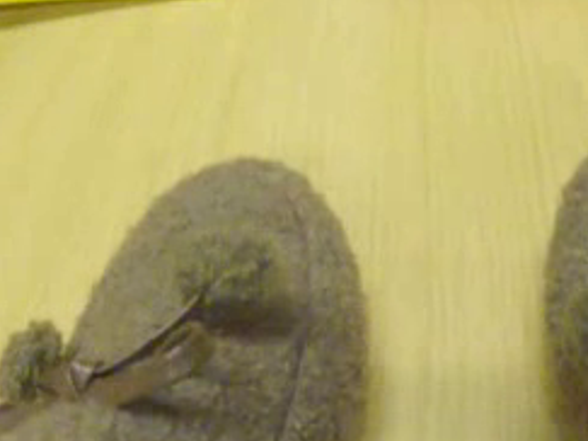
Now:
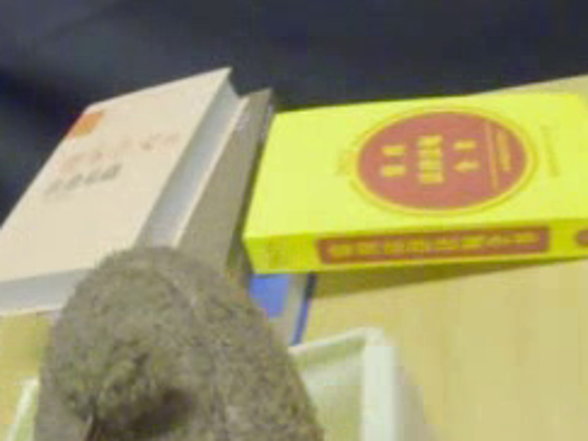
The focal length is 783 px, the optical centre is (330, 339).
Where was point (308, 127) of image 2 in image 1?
out of view
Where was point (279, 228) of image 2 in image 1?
out of view
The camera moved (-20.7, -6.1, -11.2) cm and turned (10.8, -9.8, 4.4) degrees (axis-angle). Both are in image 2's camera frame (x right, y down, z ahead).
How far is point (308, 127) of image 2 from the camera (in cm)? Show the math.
Match in image 1: out of view, so can't triangulate
Estimated depth ≈ 62.2 cm
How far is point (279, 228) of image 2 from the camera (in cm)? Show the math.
Match in image 1: out of view, so can't triangulate
Estimated depth ≈ 53.5 cm
